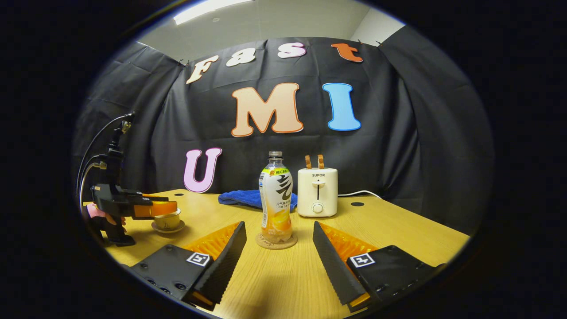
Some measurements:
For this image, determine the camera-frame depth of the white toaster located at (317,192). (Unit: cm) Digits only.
41.1
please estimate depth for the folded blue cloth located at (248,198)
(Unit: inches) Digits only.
20.7
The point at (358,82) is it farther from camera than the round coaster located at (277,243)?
Yes
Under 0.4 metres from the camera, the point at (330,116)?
No
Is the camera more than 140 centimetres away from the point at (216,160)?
No
